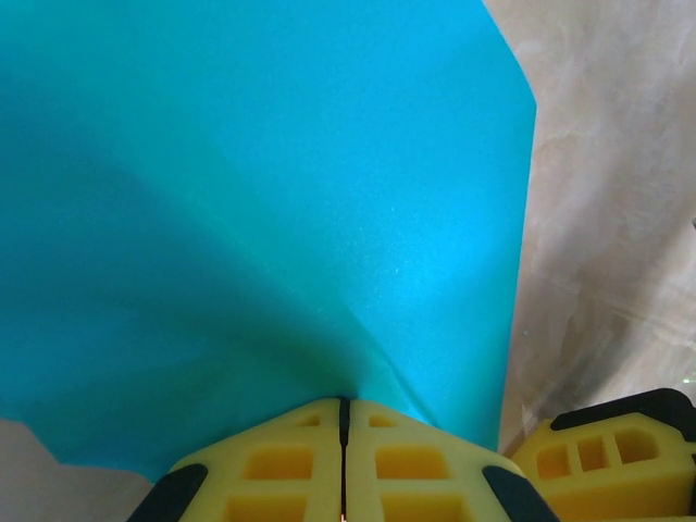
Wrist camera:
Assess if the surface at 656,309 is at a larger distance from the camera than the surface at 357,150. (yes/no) yes
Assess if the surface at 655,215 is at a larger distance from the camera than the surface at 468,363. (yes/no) yes
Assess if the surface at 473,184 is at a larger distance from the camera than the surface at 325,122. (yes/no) yes
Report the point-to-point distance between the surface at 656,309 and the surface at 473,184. ~14.2 cm
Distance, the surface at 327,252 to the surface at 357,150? ~1.9 cm
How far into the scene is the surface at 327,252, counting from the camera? ~7.8 cm
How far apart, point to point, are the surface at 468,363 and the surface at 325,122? ~7.6 cm
